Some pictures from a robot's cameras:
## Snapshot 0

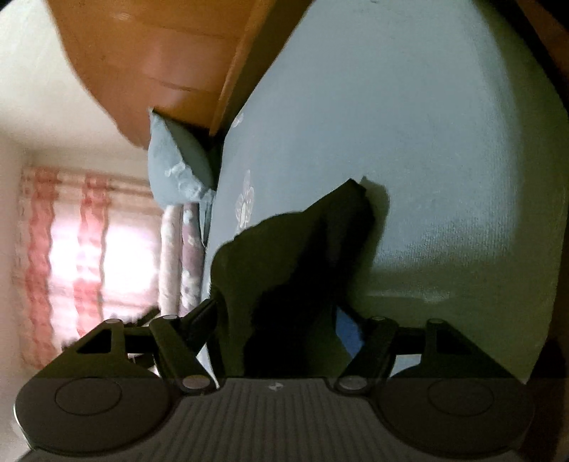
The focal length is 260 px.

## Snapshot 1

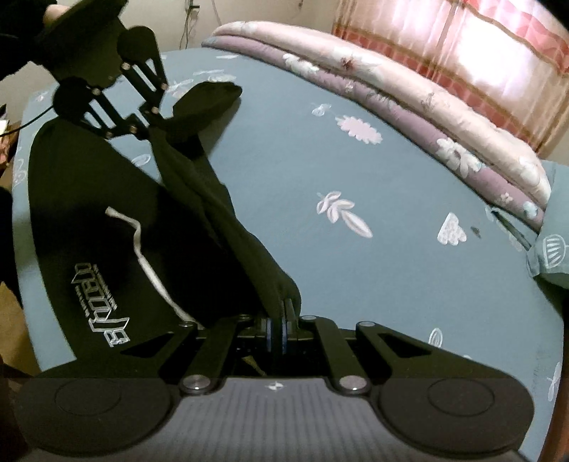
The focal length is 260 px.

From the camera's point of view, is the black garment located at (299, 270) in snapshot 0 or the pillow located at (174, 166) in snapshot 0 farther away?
pillow
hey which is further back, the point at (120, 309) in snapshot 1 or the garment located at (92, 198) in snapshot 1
garment located at (92, 198) in snapshot 1
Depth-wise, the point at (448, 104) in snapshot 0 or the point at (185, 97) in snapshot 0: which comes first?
point at (448, 104) in snapshot 0
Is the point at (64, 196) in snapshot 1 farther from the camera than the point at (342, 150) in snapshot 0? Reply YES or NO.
YES
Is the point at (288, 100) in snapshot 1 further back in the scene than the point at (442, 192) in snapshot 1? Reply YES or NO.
YES
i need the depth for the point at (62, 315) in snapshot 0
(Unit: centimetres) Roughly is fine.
208
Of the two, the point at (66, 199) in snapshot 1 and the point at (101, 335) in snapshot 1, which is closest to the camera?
point at (101, 335) in snapshot 1
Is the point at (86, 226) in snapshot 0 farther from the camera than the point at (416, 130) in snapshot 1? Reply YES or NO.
YES
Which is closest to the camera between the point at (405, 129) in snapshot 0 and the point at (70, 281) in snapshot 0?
point at (405, 129) in snapshot 0
